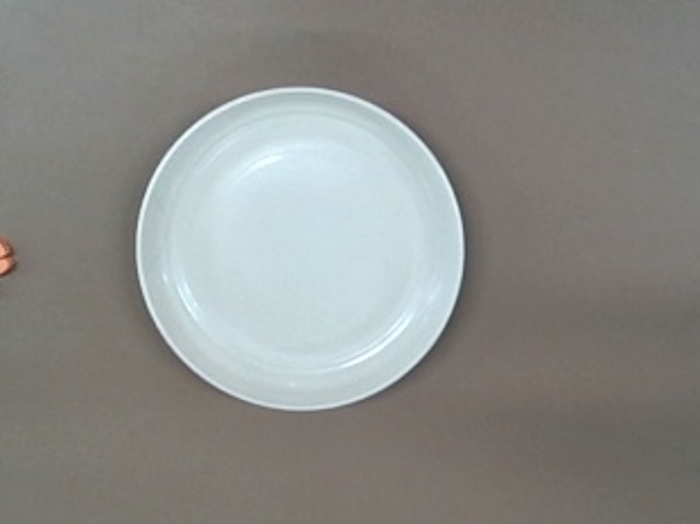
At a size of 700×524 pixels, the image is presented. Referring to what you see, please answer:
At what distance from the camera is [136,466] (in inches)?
22.95

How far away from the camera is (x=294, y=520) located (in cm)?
58.7

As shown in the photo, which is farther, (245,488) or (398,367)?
(245,488)

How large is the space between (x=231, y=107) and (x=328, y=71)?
6.5 centimetres

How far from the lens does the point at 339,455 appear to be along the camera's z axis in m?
0.58

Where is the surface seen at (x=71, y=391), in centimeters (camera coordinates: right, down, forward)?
(-18.2, 8.5, 57.5)

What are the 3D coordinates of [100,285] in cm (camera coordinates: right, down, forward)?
(-16.0, 1.5, 56.3)

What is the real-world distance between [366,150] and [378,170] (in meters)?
0.01

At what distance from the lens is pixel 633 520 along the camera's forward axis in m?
0.58

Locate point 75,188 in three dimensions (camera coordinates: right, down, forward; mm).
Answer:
(-172, -46, 552)

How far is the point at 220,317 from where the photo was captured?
55.8cm

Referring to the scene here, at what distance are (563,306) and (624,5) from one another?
0.624 ft

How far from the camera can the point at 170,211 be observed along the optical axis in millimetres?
540

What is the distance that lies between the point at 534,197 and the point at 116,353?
28.6 cm

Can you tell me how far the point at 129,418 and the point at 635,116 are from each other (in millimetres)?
378

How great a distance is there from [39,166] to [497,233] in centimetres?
29.1

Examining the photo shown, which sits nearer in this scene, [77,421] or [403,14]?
[403,14]

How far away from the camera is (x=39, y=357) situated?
22.50 inches

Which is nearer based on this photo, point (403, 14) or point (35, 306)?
point (403, 14)

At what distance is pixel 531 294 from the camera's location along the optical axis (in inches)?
22.02

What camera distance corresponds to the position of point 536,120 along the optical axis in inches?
21.31
